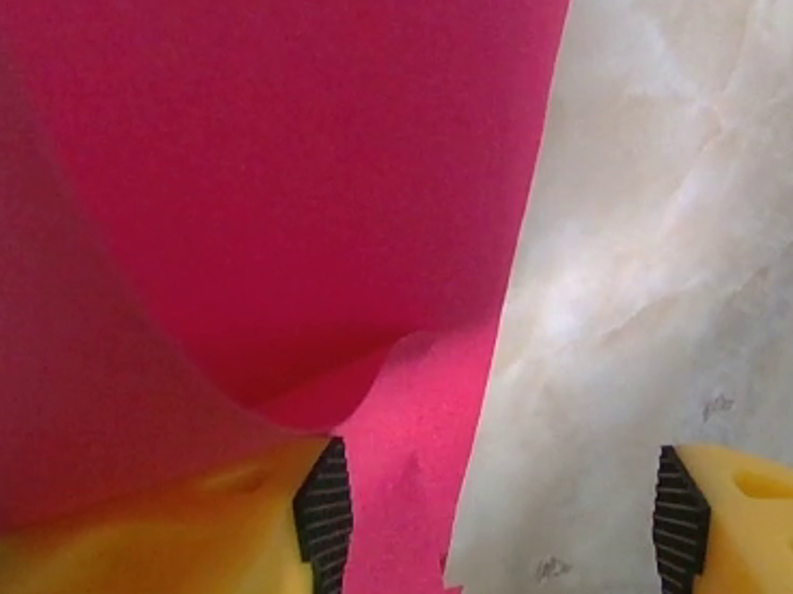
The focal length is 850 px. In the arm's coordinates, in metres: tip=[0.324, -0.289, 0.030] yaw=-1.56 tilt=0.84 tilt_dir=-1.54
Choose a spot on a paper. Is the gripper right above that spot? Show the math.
Paper: pixel (199, 35)
Where the gripper would land: (413, 422)
Offset right in the image ≈ -0.019 m
Offset up in the image ≈ 0.052 m
Image right, in the arm's axes = (cos(yaw), sin(yaw)) = (cos(-1.56), sin(-1.56)) = (0.011, -1.000)
Image up, in the arm's axes = (-sin(yaw), cos(yaw)) = (1.000, 0.011)
Move = offset right · image right + offset up · image up = -0.019 · (0.011, -1.000) + 0.052 · (1.000, 0.011) = (0.052, 0.020) m
New position = tip + move = (0.324, -0.289) + (0.052, 0.020) = (0.376, -0.269) m
Length of the move = √(0.052² + 0.020²) = 0.056 m
Lined up (within 0.02 m)? 0.056 ≥ 0.02, so no
